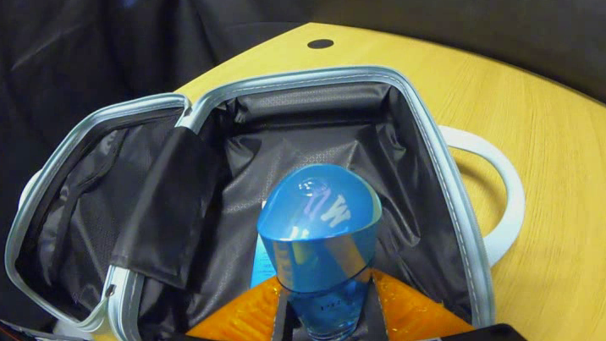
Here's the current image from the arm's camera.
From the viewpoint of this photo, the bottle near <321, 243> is 8.4 centimetres away.
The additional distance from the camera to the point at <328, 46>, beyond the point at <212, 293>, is 31.2 centimetres.
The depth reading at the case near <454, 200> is 15.4 centimetres.
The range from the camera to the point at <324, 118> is 29.5 centimetres.
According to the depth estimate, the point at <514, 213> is 15.2 centimetres from the camera.
